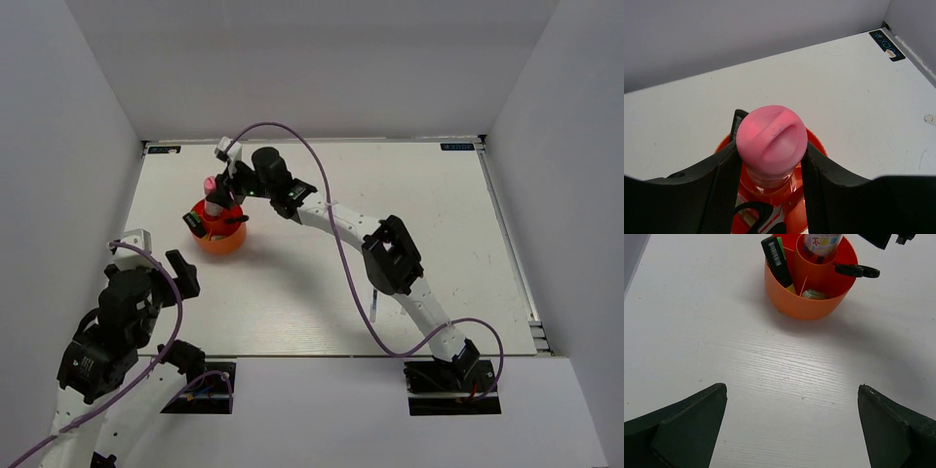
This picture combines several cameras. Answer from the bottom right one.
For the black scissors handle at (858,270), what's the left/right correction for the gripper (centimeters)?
About 8.6 cm to the right.
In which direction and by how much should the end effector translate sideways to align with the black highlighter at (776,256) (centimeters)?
Looks like 2.9 cm to the left.
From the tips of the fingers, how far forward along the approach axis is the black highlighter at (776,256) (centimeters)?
Still 24.8 cm.
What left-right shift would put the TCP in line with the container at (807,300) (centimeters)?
1.5 cm to the right or so.
